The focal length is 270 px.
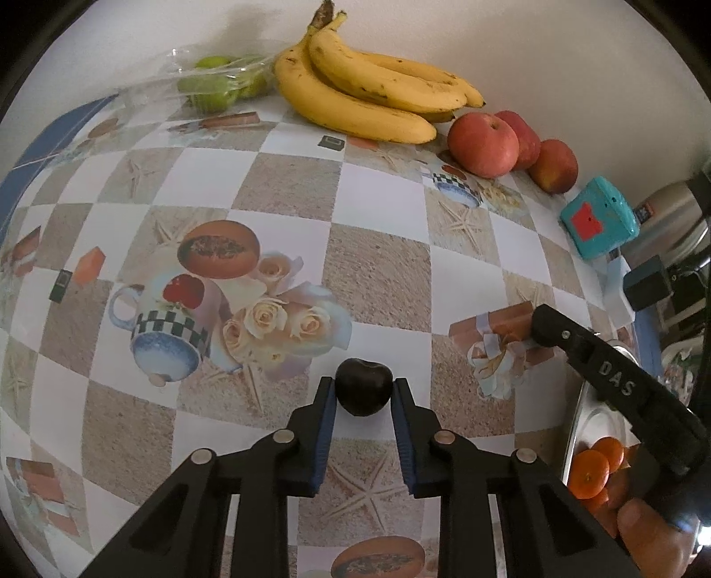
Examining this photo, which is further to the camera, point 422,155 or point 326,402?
point 422,155

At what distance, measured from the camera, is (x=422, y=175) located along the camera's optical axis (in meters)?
0.21

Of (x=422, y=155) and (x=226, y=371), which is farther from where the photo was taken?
(x=422, y=155)

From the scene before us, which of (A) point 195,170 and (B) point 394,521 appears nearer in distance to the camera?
(B) point 394,521

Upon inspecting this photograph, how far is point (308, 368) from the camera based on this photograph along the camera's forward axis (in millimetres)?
133

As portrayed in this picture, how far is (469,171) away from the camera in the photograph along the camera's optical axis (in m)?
0.24

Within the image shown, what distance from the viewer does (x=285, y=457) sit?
68 millimetres

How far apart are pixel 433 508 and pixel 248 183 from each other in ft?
0.77

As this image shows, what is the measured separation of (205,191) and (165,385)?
128 mm

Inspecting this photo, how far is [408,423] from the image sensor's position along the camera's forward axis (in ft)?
0.28

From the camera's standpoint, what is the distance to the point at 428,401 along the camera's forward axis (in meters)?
0.14

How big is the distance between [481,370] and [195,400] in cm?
16.3

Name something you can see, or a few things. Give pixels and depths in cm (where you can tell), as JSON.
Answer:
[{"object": "dark plum", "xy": [364, 388], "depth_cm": 11.2}, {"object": "teal plastic box", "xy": [597, 225]}]

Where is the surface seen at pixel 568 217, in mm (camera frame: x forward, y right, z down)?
(252, 258, -119)

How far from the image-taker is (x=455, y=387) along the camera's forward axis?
0.15m

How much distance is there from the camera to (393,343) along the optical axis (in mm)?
148

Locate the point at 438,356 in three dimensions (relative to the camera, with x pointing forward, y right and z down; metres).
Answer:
(0.152, 0.045, 0.025)

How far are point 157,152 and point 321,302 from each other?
0.20 m
